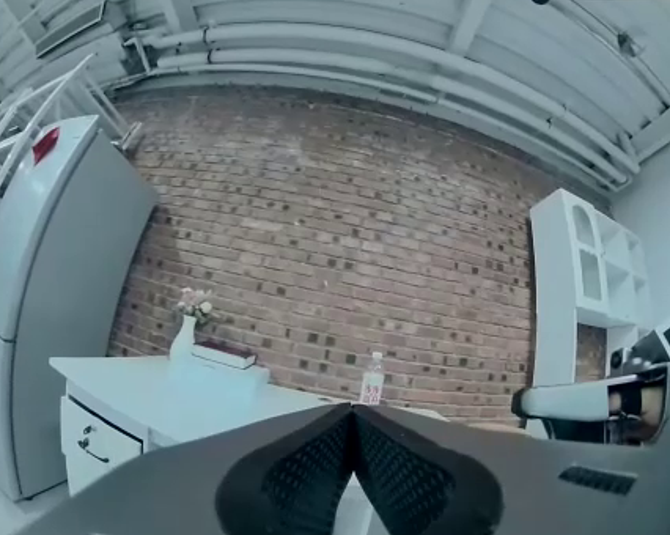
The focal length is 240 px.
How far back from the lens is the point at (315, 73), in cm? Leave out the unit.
129.9
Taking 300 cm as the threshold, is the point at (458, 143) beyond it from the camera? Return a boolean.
False
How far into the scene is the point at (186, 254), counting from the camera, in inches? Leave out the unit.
43.6
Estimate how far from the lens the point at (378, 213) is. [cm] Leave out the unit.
119.6
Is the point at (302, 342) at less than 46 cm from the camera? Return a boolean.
False
